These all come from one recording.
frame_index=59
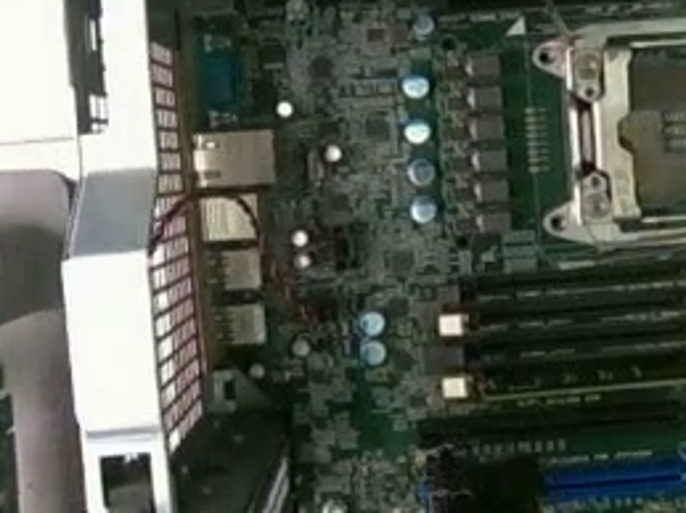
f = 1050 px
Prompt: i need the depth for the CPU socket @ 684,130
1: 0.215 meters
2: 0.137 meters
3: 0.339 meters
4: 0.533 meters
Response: 3

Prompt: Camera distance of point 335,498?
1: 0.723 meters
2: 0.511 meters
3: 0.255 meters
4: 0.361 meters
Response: 4

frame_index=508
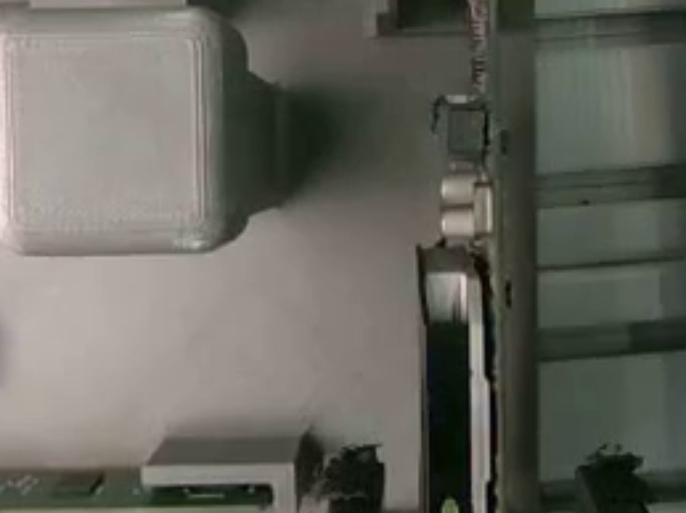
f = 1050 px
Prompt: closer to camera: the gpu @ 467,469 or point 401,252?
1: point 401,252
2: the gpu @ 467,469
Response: 2

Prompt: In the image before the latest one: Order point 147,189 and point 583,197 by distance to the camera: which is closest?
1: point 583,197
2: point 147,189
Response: 2

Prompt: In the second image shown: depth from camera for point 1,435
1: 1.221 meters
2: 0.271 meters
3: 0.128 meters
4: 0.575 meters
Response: 2

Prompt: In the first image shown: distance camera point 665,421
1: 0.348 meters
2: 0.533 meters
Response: 1

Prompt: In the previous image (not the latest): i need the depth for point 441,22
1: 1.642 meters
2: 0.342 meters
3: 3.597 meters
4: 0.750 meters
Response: 2

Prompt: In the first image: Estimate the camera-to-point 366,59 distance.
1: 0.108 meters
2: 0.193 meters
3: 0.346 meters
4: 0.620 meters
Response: 3

